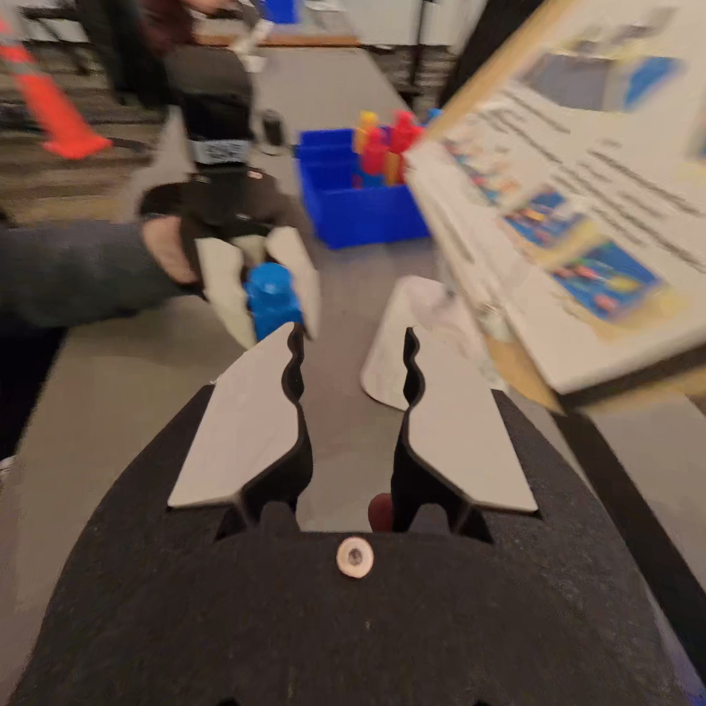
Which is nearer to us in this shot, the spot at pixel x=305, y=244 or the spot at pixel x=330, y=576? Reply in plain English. It looks like the spot at pixel x=330, y=576 is nearer.
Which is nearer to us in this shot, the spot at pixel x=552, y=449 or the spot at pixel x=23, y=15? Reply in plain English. It looks like the spot at pixel x=552, y=449 is nearer.
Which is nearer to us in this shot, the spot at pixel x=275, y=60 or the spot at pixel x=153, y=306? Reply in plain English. It looks like the spot at pixel x=153, y=306 is nearer.
